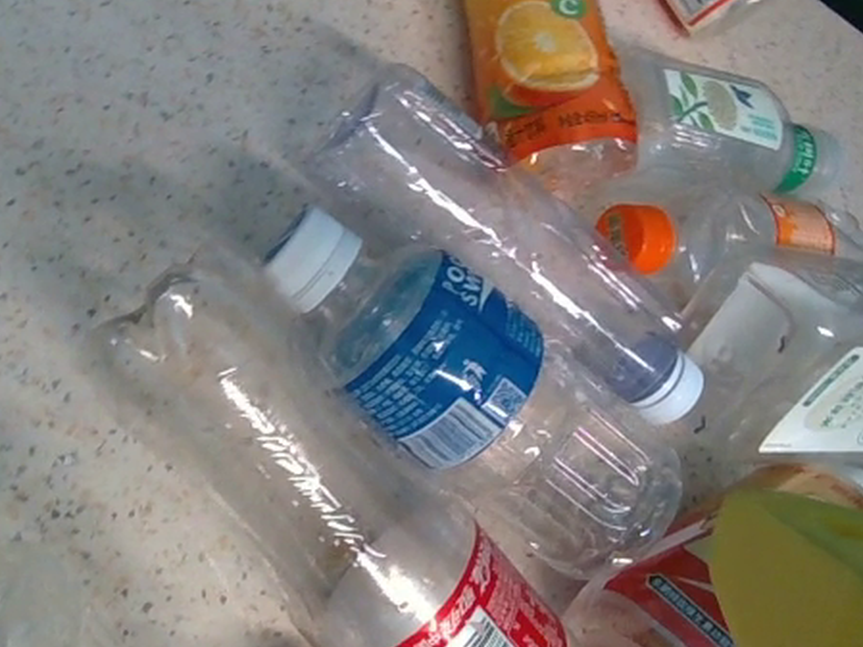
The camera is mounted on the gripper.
Ranking the objects by how close they appear to the image's bottom edge, closest first, does the orange juice bottle at (537, 22) rank above the blue-labelled bottle at (444, 359)?
(a) yes
(b) no
=> (b)
With two side-by-side cameras at this spot, which would have the bigger pixel offset between views: the orange juice bottle at (537, 22) or the red-labelled bottle at (454, 646)?
(a) the orange juice bottle
(b) the red-labelled bottle
=> (b)
Towing the orange juice bottle at (537, 22) and the red-labelled bottle at (454, 646) away from the lens together, is the red-labelled bottle at (454, 646) the trailing one?
(a) no
(b) yes
=> (b)
If the photo is rotated 90 degrees clockwise, which ends up farther left: the blue-labelled bottle at (444, 359) or the orange juice bottle at (537, 22)?
(a) the blue-labelled bottle
(b) the orange juice bottle
=> (a)
